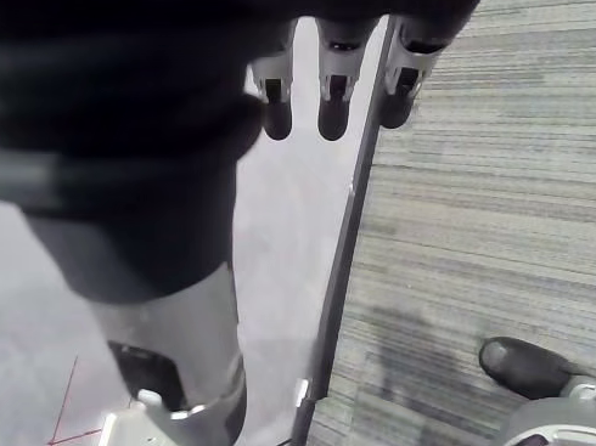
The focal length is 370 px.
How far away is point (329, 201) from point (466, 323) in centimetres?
27.3

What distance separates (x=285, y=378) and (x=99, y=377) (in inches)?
12.46

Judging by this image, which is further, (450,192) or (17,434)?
(450,192)

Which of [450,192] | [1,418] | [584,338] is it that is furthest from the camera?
[450,192]

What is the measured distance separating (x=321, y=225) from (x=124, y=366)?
1.572ft

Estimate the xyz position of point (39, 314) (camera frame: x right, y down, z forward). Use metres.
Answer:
(-0.157, 0.056, 0.218)

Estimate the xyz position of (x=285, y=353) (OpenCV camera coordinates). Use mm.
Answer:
(-17, 184, 516)

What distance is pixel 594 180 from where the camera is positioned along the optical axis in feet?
1.728

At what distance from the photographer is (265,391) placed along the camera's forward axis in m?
0.481

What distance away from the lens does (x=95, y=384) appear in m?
0.259

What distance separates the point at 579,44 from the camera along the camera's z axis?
58.1cm

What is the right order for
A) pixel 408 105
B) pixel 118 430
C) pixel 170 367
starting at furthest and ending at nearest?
pixel 118 430 > pixel 408 105 > pixel 170 367

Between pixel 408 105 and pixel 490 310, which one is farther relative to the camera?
pixel 490 310

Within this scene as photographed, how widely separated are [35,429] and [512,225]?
0.603 metres

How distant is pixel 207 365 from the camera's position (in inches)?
3.86

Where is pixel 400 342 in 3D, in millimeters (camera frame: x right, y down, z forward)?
(162, 188, 580)

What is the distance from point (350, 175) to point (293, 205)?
196 mm

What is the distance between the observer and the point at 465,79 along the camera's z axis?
0.650m

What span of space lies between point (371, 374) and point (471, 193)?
0.331 m

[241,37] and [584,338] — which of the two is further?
[584,338]

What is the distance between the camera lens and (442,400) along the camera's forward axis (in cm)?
53.6

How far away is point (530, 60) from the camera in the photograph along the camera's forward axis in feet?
1.996

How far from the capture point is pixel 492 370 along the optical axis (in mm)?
520
